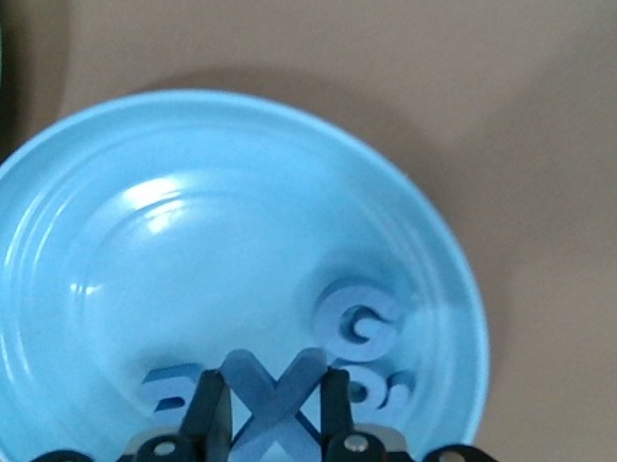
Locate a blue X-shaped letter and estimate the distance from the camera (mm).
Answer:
(273, 406), 147 mm

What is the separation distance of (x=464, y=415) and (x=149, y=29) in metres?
0.177

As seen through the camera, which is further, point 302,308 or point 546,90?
point 302,308

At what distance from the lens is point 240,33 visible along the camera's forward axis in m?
0.191

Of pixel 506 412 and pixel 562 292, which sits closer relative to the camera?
pixel 562 292

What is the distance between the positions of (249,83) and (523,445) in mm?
185

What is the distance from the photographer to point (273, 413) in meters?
0.147

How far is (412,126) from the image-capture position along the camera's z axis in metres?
0.196

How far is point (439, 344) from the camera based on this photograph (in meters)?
0.211

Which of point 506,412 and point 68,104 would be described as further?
point 506,412

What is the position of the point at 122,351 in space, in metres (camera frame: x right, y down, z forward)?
(-0.078, 0.050, 0.236)

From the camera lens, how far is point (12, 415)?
23.2 centimetres

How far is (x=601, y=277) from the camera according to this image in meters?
0.209

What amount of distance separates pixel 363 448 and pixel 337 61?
0.416 ft

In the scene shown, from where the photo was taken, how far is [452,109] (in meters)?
0.192

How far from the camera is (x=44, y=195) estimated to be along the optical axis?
7.96 inches

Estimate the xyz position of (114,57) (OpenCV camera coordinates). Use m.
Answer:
(-0.070, -0.063, 0.197)

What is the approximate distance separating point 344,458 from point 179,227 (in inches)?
4.87
